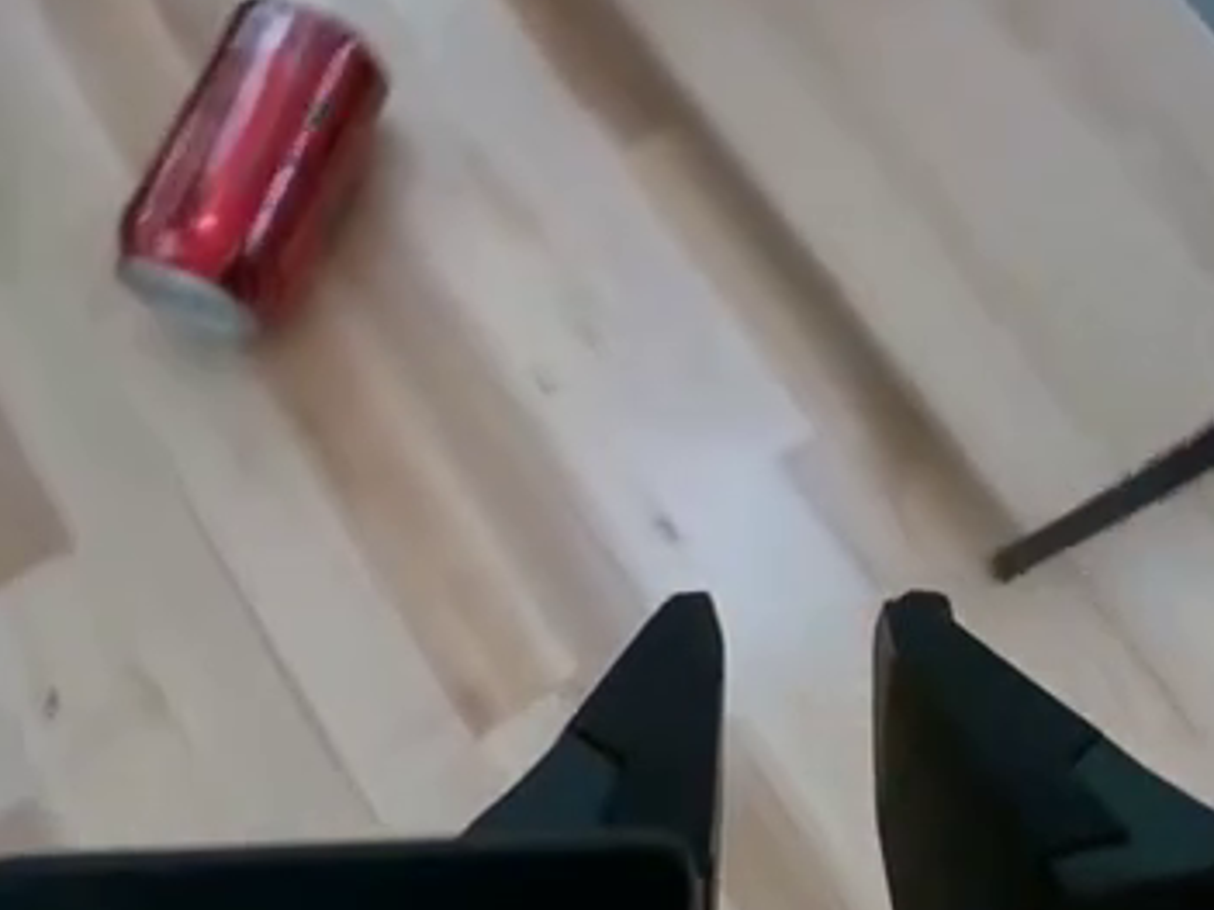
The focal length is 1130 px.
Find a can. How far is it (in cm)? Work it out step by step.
Location: (261, 160)
Opposite edges: (176, 321), (341, 21)
Apparent size = sqrt((341 - 176)^2 + (321 - 21)^2) = 342 px
True size: about 12.9 cm
Distance from the camera = focal length * true size / apparent size = 1130 * 12.9 / 342 = 42.6 cm
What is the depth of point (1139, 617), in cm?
43.3
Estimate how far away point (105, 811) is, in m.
0.39
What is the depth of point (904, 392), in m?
0.42
